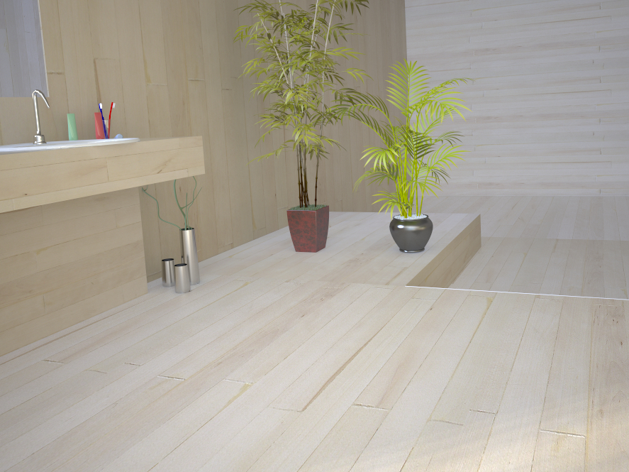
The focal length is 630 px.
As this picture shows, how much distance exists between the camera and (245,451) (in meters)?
1.67

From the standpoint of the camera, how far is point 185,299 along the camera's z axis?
3063mm

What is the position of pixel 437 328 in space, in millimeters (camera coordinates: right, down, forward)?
(474, 357, 2443)

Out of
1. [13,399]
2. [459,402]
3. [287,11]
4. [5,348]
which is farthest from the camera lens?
[287,11]

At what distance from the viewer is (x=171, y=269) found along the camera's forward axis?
3294 millimetres

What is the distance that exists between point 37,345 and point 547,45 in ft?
20.8

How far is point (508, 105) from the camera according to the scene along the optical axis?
23.8ft

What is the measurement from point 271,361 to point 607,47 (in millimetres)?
6143

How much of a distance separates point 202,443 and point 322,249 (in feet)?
7.58

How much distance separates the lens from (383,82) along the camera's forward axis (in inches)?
269

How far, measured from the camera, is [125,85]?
10.4 ft

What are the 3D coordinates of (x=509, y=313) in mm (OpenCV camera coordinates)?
(794, 313, 2563)

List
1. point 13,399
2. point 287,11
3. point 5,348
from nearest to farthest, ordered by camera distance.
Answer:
point 13,399
point 5,348
point 287,11

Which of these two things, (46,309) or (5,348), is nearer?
(5,348)

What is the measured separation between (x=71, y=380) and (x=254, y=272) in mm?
1411

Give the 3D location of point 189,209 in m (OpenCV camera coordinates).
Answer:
(-0.73, -0.16, 3.72)

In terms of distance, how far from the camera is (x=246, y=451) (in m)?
1.67

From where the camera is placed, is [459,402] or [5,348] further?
[5,348]

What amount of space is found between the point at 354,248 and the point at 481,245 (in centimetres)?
151

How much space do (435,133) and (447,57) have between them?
0.92 meters

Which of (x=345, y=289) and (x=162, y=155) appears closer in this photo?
(x=162, y=155)

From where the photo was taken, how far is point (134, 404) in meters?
1.97

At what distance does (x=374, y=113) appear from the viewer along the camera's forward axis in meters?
6.59
